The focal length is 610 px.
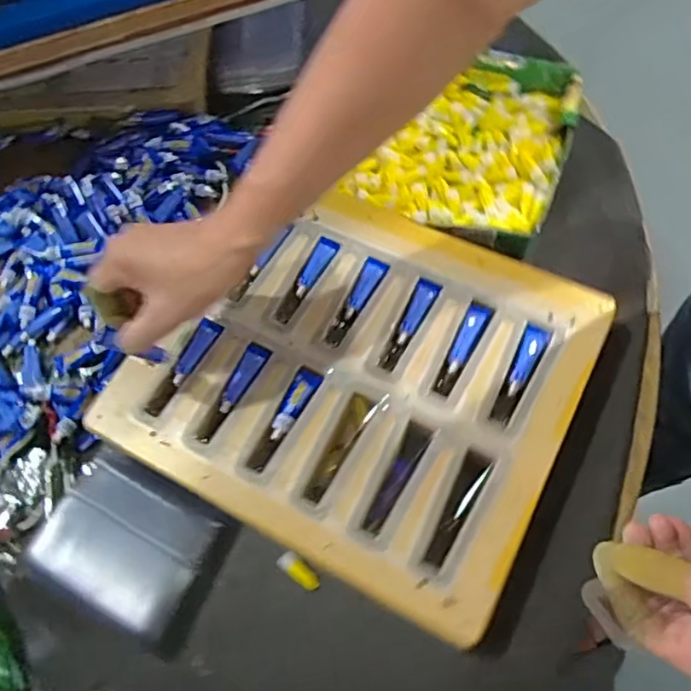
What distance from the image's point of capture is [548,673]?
0.415 m

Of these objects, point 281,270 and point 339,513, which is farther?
point 281,270

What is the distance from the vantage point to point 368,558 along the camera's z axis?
42.9 cm

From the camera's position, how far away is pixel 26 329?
1.801ft

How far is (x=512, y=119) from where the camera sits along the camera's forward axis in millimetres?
627

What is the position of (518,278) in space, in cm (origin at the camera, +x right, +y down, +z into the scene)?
(14.7, -5.7, 52.3)

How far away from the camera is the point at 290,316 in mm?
522

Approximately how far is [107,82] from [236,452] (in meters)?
0.444

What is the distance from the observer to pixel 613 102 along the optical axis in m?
0.613

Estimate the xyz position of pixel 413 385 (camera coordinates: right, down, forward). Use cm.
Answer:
(5.4, 3.1, 48.5)

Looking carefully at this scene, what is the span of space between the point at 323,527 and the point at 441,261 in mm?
245

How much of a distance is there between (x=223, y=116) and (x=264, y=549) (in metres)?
0.443

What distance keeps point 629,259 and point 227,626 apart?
0.456m

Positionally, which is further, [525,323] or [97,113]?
[97,113]

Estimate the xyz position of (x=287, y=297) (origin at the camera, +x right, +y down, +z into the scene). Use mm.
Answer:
(-50, -42, 530)

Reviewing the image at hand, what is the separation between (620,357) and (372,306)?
0.222 meters

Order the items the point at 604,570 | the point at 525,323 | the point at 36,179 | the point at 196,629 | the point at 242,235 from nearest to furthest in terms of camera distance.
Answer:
1. the point at 604,570
2. the point at 242,235
3. the point at 196,629
4. the point at 525,323
5. the point at 36,179

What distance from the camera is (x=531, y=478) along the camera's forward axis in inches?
17.62

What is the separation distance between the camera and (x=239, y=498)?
458 mm

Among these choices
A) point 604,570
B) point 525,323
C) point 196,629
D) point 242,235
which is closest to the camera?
point 604,570

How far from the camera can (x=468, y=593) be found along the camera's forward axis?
0.419 metres

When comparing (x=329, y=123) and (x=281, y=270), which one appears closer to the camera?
(x=329, y=123)

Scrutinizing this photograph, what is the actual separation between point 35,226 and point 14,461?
22.6 centimetres
